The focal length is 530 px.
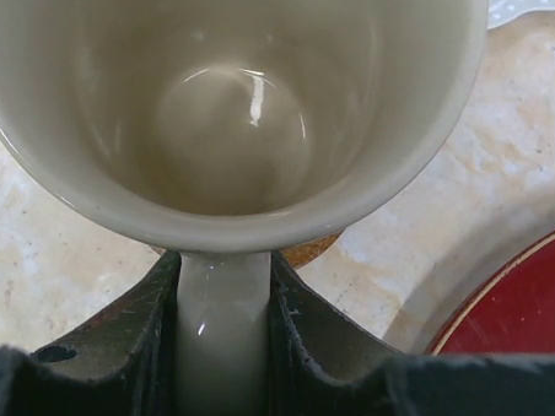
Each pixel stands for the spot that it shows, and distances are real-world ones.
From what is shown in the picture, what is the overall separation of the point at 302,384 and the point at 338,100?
0.096 metres

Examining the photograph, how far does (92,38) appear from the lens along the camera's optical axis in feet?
0.392

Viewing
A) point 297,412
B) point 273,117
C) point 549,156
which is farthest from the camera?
point 549,156

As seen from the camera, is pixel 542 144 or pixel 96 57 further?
pixel 542 144

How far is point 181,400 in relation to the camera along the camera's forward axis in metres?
0.106

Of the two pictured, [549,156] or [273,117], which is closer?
[273,117]

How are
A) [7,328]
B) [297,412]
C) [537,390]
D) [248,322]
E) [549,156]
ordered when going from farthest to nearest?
[549,156] → [7,328] → [248,322] → [297,412] → [537,390]

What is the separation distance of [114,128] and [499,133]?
18.1cm

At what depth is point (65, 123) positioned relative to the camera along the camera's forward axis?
4.11 inches

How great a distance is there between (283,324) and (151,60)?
0.092 metres

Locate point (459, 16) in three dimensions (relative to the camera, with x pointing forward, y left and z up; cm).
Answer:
(9.8, -3.3, 3.5)

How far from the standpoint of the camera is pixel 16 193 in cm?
22.3

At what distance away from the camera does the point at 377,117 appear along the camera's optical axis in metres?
0.124

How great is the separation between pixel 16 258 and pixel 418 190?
0.178 meters

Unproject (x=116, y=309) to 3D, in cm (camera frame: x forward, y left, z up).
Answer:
(9.4, 2.9, -1.8)

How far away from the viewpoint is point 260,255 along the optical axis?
10.6cm

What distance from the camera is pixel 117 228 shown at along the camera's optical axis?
0.281 feet

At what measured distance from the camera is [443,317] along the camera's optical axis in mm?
239

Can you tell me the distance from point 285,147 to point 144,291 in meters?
0.083

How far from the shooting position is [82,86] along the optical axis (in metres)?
0.118

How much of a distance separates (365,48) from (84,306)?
16.1 cm

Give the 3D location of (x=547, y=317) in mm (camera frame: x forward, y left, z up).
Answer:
(240, -116, -47)

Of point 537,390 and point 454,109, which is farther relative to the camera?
point 454,109
